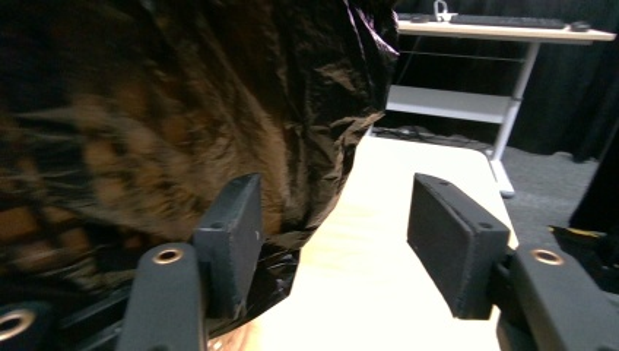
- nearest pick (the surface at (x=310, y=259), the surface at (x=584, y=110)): the surface at (x=310, y=259)
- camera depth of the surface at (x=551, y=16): 1.5 meters
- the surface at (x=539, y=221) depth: 1.3 meters
